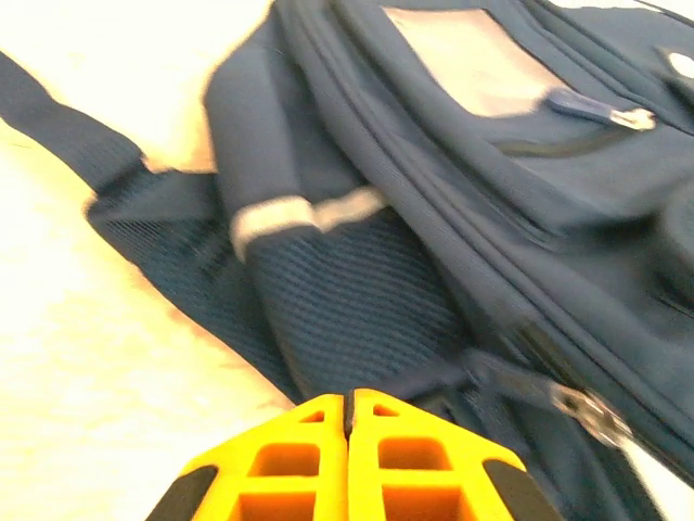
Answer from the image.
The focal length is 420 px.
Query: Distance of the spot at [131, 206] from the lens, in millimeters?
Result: ~177 mm
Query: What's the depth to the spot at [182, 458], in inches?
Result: ~6.6 in
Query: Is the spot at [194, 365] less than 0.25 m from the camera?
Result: yes
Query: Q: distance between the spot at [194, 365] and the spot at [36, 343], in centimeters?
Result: ~5.9 cm
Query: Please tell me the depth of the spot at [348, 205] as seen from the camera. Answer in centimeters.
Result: ~17.6 cm
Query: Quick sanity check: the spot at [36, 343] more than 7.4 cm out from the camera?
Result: yes
